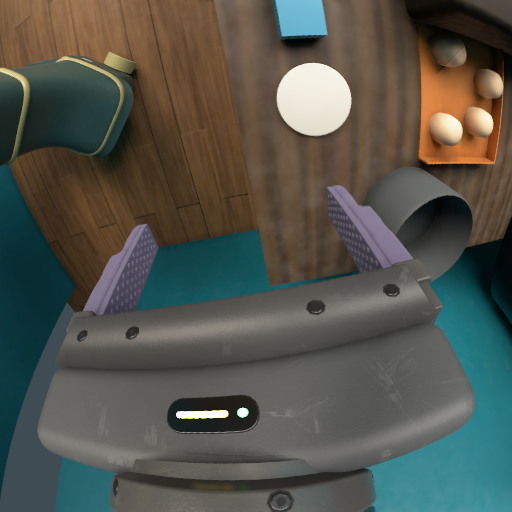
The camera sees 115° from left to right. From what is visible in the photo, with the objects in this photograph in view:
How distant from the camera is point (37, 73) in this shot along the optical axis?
402mm

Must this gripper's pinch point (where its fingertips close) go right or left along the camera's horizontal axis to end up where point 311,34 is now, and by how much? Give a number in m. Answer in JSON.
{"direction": "right", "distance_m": 0.082}

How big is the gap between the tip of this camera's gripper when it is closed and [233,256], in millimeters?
1097

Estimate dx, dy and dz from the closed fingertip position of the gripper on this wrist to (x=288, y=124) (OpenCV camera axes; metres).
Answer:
(0.058, -0.164, 0.176)

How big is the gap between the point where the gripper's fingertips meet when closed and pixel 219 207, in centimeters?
118.9

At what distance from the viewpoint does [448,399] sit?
33 millimetres

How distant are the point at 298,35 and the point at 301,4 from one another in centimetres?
4.8

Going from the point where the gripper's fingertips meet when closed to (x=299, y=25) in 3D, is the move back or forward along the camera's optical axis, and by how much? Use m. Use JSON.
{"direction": "forward", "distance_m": 0.072}

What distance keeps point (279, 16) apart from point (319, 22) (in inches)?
2.04

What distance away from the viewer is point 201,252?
1.316 metres

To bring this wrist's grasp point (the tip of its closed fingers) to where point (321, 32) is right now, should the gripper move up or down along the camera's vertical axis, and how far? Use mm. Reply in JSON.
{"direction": "up", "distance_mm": 262}

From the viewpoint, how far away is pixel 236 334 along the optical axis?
5.8cm

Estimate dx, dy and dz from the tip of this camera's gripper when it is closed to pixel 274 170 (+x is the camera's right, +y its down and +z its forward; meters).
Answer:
(0.040, -0.108, 0.224)

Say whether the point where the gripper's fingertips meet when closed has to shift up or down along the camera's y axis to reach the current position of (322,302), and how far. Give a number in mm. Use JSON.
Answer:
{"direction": "down", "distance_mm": 35}

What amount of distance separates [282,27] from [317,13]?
0.172 feet

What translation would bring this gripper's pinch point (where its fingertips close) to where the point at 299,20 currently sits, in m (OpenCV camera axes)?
(0.066, -0.272, 0.068)

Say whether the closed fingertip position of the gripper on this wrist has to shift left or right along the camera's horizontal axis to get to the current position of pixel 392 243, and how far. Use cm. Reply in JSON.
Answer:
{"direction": "right", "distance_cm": 6.6}

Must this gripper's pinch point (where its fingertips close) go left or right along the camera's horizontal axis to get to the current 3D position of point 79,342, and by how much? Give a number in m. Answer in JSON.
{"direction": "left", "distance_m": 0.043}

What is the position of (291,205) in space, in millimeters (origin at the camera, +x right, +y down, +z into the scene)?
(59, -84, 414)

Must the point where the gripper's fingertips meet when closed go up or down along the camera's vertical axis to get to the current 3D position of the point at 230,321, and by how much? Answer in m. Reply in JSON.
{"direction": "down", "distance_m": 0.039}
